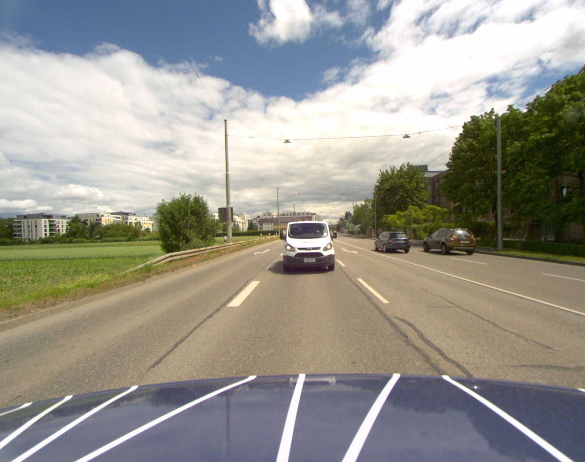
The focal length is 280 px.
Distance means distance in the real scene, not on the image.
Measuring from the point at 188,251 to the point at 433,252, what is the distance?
1533 centimetres

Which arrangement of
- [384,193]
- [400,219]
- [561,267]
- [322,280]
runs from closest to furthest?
[322,280] → [561,267] → [400,219] → [384,193]

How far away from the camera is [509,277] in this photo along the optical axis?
9.06 m

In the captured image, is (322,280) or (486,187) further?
(486,187)

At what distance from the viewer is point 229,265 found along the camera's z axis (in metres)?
14.2

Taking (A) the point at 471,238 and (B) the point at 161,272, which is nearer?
(B) the point at 161,272

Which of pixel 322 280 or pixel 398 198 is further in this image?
pixel 398 198

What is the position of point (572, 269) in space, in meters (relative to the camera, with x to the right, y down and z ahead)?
(11.43, 1.57, 10.94)

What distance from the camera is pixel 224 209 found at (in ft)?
77.4

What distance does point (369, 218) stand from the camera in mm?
75217

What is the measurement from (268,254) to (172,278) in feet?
31.3

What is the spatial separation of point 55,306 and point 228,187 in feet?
58.7

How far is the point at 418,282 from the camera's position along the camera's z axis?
8.48 meters

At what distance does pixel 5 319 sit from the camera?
16.7ft

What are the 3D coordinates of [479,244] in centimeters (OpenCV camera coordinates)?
(1047, 78, 1521)

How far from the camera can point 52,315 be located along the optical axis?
221 inches

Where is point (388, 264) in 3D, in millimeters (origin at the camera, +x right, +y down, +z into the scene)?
(4611, 1585, 13133)

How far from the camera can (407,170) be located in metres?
54.2

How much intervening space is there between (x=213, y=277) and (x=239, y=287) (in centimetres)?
221

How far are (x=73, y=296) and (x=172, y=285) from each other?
8.70ft

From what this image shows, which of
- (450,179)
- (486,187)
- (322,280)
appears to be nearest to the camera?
(322,280)

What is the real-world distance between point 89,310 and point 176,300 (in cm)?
177

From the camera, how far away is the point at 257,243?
28376 mm
